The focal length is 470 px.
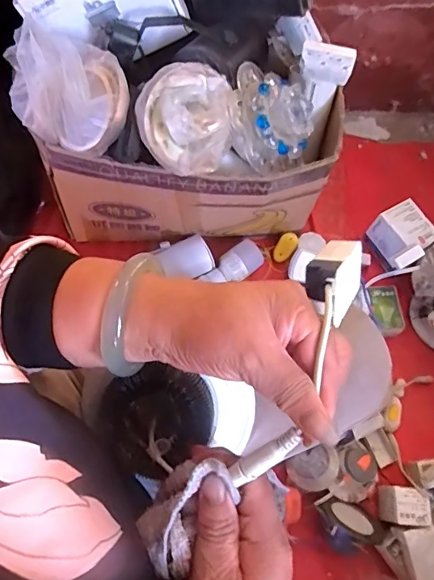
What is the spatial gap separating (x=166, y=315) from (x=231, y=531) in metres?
0.122

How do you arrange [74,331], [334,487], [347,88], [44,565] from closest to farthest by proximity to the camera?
[44,565], [74,331], [334,487], [347,88]

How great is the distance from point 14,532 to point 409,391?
801 millimetres

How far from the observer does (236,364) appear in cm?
23.6

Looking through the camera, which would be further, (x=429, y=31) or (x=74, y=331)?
(x=429, y=31)

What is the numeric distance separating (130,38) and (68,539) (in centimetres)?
58.0

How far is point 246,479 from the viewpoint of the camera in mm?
265

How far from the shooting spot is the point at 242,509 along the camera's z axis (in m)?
0.266

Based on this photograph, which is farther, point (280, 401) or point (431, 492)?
point (431, 492)

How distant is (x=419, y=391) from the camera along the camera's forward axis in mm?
870

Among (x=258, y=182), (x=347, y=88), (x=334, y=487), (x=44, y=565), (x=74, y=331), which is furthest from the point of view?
(x=347, y=88)

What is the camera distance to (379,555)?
0.719 meters

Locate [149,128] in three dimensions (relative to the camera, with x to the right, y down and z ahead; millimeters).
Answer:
(-86, -207, 588)

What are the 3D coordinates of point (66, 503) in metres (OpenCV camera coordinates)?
(-0.071, 0.100, 0.223)

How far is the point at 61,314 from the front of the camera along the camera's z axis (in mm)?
269

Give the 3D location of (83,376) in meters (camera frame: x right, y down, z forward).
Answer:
(-0.107, 0.069, 0.374)

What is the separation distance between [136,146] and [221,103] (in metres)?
0.126

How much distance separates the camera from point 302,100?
2.152ft

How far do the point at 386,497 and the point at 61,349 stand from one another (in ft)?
2.071

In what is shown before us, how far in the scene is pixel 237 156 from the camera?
662mm

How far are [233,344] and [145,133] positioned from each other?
1.415 feet

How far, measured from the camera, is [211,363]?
0.787 feet

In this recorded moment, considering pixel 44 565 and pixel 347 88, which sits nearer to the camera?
pixel 44 565
